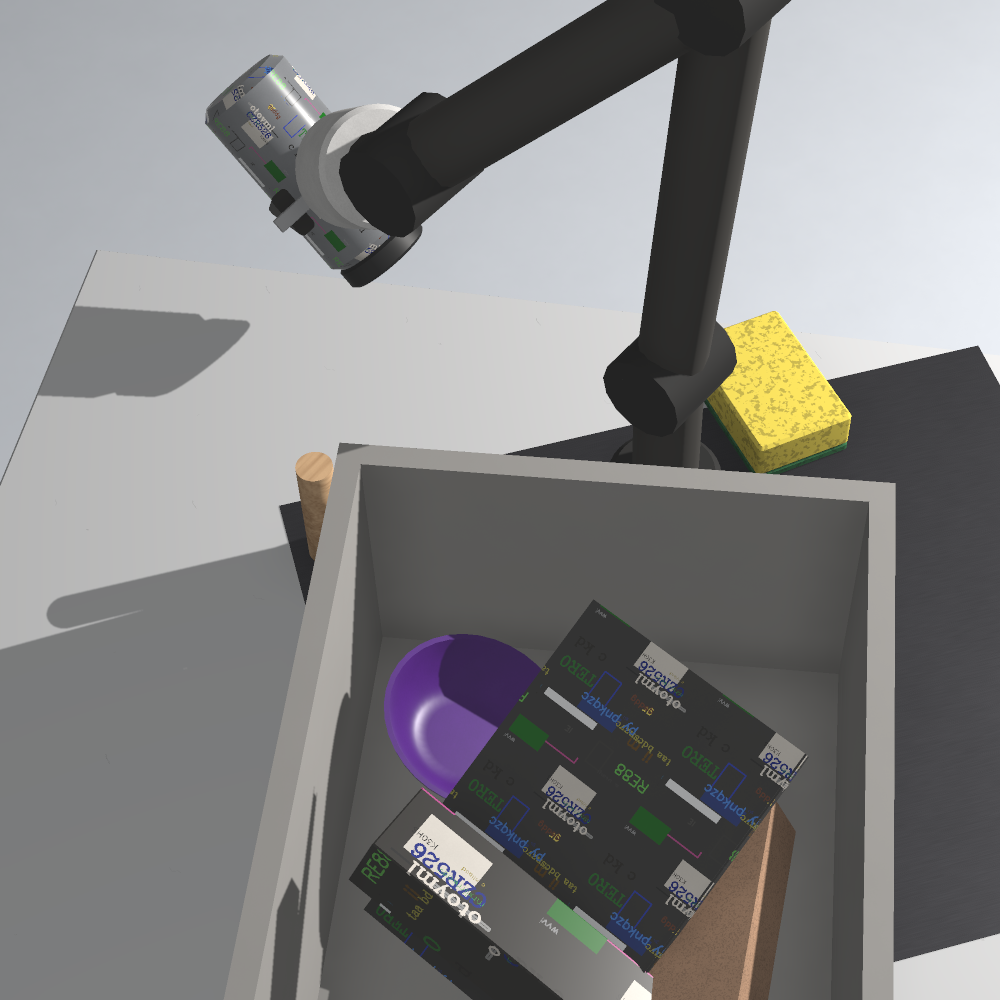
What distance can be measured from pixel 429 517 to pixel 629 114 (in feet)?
4.769

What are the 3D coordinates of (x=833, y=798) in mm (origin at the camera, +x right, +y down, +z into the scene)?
(189, 169, 1211)

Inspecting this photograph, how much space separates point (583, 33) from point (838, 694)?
432 millimetres

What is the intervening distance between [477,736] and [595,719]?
134 millimetres

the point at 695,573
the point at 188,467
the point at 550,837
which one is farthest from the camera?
the point at 188,467

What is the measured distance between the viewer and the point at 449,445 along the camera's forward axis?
138.0cm

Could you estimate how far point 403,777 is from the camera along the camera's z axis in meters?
1.227

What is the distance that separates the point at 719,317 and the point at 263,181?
1.073m

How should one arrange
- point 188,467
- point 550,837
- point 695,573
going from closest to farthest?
point 550,837 → point 695,573 → point 188,467

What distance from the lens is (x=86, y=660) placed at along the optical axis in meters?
1.286

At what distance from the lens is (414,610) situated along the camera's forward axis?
1.260 metres

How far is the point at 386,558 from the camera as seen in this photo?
1221mm

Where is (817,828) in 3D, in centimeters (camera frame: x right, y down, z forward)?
(17.8, 18.4, 119.9)

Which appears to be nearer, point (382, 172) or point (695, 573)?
point (382, 172)

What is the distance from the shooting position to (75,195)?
2490 mm

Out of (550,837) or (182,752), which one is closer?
(550,837)

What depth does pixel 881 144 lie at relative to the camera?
250.4 centimetres

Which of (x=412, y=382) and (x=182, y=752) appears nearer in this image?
(x=182, y=752)

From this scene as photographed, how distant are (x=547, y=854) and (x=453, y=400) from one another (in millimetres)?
440

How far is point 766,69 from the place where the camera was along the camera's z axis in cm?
258.9

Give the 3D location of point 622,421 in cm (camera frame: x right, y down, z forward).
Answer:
(8.0, -5.1, 138.8)

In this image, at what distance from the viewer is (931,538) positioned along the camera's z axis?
1323mm

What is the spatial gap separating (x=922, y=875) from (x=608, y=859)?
0.240 meters
